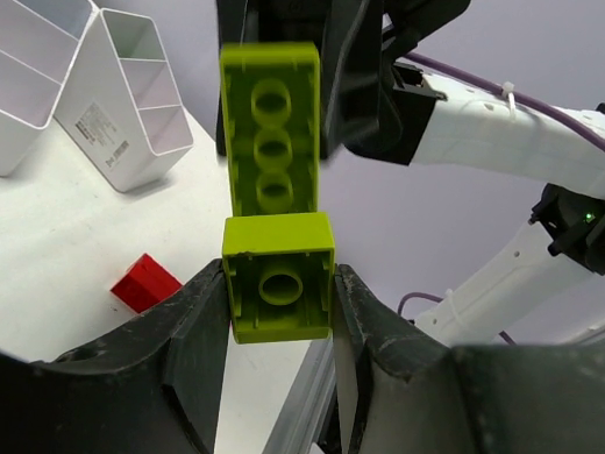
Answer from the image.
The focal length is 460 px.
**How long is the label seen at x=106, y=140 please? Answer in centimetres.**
It comes to about 6.4 cm.

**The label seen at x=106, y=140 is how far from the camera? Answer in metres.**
About 0.509 m.

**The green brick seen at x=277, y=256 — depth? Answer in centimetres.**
Somewhere near 13.8 cm.

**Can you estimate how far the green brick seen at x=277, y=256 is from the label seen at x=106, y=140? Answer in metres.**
Around 0.437 m, point to point.

